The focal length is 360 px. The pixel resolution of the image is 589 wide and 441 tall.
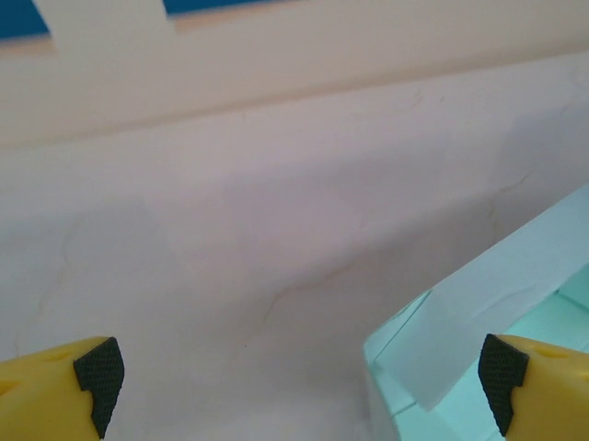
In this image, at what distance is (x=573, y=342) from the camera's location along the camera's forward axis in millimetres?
271

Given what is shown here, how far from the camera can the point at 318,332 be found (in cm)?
29.1

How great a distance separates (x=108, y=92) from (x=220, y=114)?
14.0cm

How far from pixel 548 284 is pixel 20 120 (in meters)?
0.56

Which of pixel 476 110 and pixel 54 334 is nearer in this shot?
pixel 54 334

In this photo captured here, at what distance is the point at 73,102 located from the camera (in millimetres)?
447

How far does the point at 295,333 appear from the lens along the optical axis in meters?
0.29

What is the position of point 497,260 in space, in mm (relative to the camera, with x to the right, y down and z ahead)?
(107, 22, 191)

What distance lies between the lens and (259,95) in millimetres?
497

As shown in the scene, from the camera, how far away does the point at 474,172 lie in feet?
1.30

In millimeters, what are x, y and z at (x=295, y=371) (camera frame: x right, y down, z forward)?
(1, 114, 272)

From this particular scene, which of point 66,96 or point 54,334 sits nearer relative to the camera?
point 54,334

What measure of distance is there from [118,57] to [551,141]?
1.702 feet

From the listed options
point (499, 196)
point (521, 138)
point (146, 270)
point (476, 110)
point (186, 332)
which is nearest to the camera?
point (186, 332)

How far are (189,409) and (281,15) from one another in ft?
1.38

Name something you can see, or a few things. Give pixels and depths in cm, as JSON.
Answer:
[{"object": "loose pale flap strip", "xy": [497, 294], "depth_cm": 17.7}]

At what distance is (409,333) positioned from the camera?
0.561 feet

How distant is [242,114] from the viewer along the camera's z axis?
49.3cm
